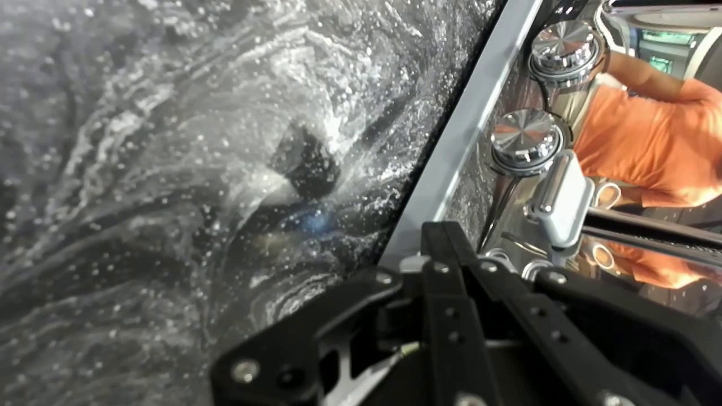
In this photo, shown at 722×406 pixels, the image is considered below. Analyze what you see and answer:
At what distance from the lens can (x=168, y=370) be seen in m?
0.135

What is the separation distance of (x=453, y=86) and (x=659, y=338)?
17.3 centimetres

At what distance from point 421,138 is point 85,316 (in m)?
0.166

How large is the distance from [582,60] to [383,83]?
0.100 meters

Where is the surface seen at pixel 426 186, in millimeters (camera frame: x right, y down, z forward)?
(31, -9, 207)

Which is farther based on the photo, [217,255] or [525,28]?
[525,28]

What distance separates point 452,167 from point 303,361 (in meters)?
0.139

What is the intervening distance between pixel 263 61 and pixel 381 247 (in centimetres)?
10.7

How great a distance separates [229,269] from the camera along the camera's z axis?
0.147 m

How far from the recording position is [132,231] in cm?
12.1

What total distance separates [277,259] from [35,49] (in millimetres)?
97

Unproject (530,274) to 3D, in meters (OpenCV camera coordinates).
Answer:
(0.073, 0.030, 0.180)

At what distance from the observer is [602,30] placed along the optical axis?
0.208 meters

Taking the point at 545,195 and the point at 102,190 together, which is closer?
the point at 102,190

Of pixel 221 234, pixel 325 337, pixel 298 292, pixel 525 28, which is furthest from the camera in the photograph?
pixel 525 28

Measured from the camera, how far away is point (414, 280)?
0.423 feet

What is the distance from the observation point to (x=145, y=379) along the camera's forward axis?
0.130m

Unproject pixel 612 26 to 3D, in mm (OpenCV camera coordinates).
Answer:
(126, -90, 210)

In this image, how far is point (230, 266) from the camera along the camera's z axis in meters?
0.147

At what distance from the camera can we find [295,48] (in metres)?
0.153

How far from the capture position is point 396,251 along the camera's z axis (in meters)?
0.196

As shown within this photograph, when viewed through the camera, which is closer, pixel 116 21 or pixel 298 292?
pixel 116 21

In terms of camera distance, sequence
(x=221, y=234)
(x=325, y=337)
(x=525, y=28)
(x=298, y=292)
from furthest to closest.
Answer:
(x=525, y=28) > (x=298, y=292) > (x=221, y=234) > (x=325, y=337)
